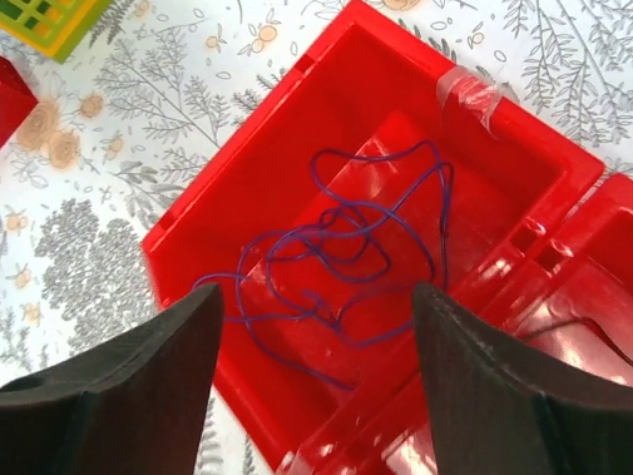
how far is it the surface at (172, 95) to the red tray at (334, 87)
Answer in inches.
Answer: Close to 6.4 inches.
What's the camera's distance to the red tray at (334, 87) (inches)?
Answer: About 8.5 inches from the camera.
How far off is the surface at (446, 104) from whoever took this picture (inches)?
Answer: Around 7.3 inches.
The surface at (377, 183): less than 6 inches from camera?
Answer: No
Where along the depth axis is the surface at (172, 95), counting from the camera (inches)?
Answer: I'd say 13.1 inches.
